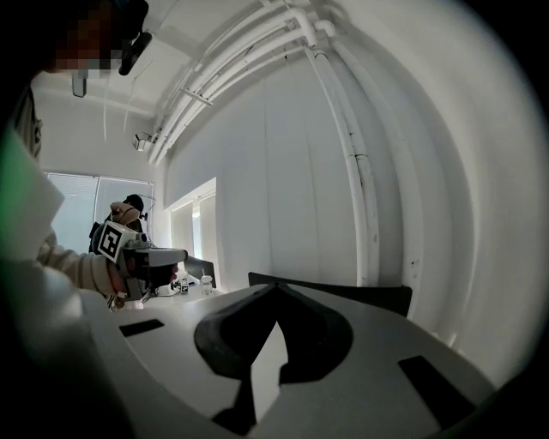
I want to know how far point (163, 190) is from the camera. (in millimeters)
About 2505 millimeters from the camera.

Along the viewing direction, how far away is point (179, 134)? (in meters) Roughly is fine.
Around 1.62 meters.

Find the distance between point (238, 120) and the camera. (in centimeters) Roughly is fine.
It's about 108 centimeters away.

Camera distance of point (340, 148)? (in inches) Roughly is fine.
Somewhere near 24 inches.

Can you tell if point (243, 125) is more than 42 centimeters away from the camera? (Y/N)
Y

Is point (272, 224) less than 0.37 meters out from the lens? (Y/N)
N

